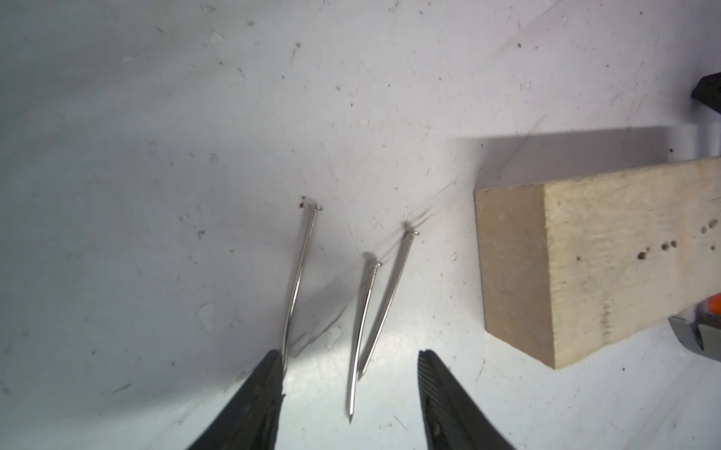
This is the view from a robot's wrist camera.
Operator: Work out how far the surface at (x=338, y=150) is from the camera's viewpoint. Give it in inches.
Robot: About 4.7 inches
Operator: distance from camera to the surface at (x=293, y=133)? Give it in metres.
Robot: About 0.114 metres
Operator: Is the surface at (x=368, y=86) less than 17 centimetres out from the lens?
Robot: Yes
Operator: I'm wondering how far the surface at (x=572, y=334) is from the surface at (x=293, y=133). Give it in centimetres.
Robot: About 15.3 centimetres
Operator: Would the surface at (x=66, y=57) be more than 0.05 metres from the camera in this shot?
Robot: Yes
